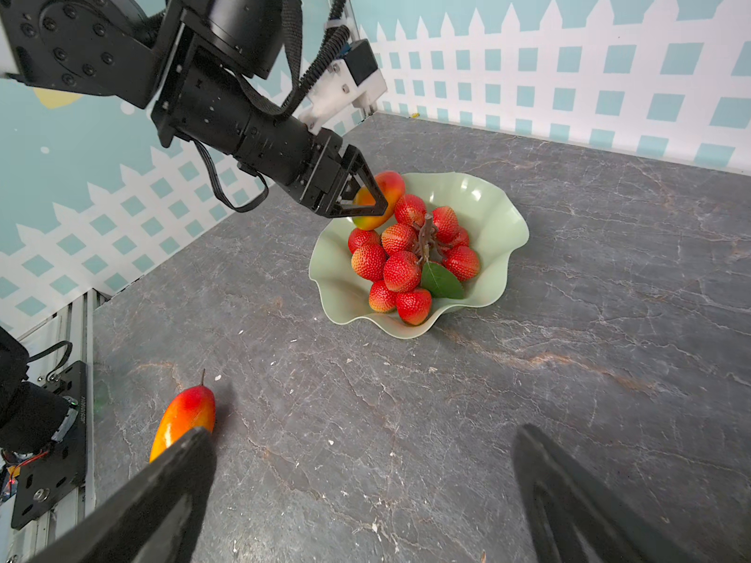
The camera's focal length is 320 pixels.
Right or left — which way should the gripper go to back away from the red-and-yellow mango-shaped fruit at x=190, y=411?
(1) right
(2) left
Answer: (1)
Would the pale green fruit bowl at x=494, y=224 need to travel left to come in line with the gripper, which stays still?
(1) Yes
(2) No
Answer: (1)
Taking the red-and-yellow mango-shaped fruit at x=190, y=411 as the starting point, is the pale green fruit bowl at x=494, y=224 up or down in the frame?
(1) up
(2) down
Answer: (1)
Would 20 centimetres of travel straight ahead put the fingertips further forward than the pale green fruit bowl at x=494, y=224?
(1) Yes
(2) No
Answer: (2)
